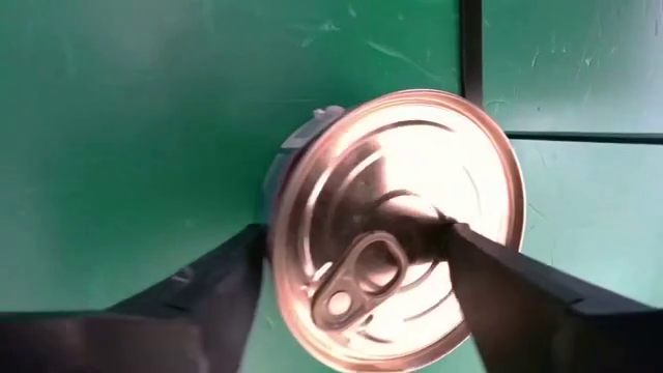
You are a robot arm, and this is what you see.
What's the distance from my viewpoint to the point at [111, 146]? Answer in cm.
About 10.3 centimetres

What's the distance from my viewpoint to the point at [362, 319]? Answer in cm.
About 10.0 centimetres

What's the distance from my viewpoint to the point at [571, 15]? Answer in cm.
About 15.2 centimetres

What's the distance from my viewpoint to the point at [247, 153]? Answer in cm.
About 11.7 centimetres

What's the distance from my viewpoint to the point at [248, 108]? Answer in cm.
About 11.4 centimetres

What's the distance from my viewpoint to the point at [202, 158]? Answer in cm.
About 11.2 centimetres

